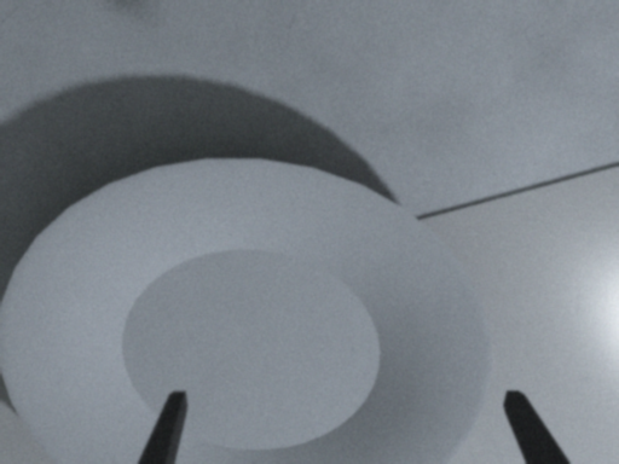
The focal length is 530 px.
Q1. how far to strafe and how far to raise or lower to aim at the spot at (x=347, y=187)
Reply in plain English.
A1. Aiming the tool tip at the spot at (x=347, y=187) without moving forward requires 0.3 cm right and 2.7 cm up.

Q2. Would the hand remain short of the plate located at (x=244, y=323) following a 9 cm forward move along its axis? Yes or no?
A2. No

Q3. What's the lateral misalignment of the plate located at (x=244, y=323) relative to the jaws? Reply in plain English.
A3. I need to move sideways to line up with the plate located at (x=244, y=323), and the move is 3.1 cm left.

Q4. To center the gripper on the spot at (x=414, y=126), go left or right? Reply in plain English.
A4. Relative to my fingers, the spot at (x=414, y=126) is on my right.

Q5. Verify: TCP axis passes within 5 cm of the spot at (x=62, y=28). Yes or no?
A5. No

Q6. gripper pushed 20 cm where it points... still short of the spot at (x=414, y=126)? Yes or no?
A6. No

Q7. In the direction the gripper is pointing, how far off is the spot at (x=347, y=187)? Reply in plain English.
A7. The fingertips would come level with the spot at (x=347, y=187) after a forward move of 5.4 cm.

